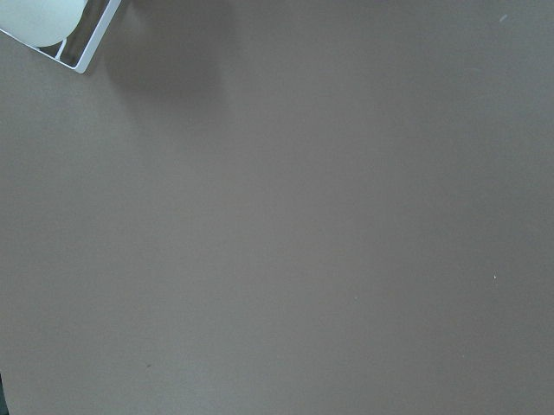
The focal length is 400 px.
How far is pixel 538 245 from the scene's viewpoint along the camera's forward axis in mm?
379

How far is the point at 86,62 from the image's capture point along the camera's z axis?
414 millimetres

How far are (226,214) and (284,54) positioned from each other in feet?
0.56

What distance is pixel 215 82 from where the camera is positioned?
407mm

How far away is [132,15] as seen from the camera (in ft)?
1.36

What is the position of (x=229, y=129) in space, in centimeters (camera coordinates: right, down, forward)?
(-4.8, -8.1, 40.5)

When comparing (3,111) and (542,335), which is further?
(3,111)

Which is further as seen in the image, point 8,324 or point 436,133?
point 8,324

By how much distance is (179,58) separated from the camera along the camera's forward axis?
1.347ft

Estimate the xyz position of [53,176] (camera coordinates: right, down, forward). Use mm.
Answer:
(-235, -35, 421)

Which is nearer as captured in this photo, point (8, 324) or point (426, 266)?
point (426, 266)

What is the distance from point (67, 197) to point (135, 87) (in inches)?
5.29

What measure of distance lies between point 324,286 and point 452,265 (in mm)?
124

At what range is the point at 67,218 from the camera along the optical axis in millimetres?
419

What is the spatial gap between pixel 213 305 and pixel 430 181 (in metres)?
0.25

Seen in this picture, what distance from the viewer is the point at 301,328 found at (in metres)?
0.40

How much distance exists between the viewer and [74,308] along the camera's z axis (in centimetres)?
41.8

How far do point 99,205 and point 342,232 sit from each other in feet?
0.82

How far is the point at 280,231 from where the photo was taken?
0.40 meters

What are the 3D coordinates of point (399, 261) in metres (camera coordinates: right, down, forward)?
(0.118, 0.050, 0.390)
